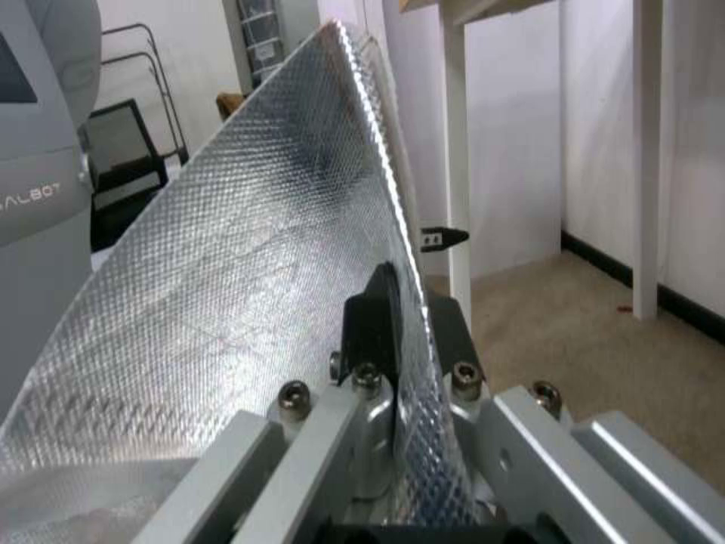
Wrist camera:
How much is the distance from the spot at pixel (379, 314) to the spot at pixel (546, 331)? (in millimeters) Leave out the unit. 1084
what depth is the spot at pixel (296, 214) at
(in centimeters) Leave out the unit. 17.5
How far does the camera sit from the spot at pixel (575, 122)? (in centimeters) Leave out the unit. 123.0
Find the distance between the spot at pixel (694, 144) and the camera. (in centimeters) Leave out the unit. 84.7
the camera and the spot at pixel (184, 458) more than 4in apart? yes
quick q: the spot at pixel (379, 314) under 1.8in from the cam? no
